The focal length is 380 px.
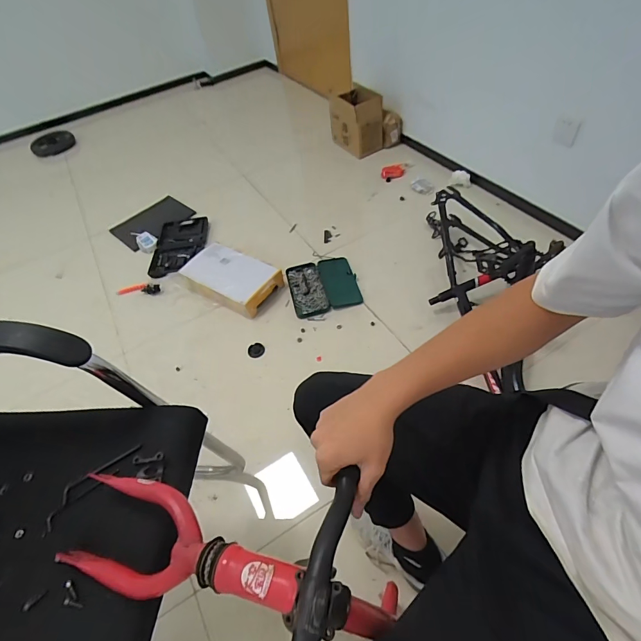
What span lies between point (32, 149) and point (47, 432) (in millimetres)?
2308

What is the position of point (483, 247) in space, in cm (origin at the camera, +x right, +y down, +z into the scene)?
(59.1, -26.2, 135.4)

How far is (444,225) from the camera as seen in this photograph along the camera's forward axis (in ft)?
4.77

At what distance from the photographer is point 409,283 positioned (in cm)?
137.3

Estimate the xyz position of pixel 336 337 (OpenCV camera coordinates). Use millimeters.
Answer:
(56, 56, 1237)

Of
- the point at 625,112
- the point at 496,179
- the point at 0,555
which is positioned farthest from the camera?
the point at 496,179

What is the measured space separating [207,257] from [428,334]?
0.84 metres

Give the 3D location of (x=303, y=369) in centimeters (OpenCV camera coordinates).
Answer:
(-5.3, 15.8, 120.5)

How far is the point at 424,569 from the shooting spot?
2.298ft

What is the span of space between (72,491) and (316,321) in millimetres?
855

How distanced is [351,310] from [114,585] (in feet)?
3.26

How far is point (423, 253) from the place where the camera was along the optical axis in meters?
1.44

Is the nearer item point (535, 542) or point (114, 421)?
point (535, 542)

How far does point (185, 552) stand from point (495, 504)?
1.177ft

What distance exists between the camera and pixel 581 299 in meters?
0.34

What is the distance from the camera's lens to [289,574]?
378 mm

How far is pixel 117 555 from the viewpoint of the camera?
51.0 centimetres

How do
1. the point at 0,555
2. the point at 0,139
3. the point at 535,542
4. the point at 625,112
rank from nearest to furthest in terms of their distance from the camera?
the point at 535,542 < the point at 0,555 < the point at 625,112 < the point at 0,139

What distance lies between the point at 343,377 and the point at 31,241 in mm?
1856

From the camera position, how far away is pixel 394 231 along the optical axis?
155.2cm

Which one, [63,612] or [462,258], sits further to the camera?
[462,258]

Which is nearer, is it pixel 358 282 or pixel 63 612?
pixel 63 612

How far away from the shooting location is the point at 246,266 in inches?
55.11
